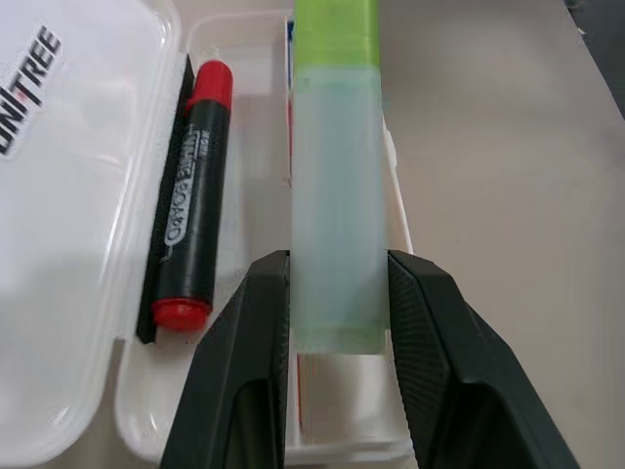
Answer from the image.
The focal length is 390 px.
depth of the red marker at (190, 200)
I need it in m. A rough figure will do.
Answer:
0.13m
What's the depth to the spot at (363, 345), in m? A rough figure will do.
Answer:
0.09m
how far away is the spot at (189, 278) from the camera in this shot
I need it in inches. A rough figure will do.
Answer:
5in
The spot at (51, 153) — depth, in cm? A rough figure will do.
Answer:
12cm
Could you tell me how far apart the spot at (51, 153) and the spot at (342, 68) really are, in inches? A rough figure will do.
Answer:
4in
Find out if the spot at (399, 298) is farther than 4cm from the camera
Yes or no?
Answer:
Yes
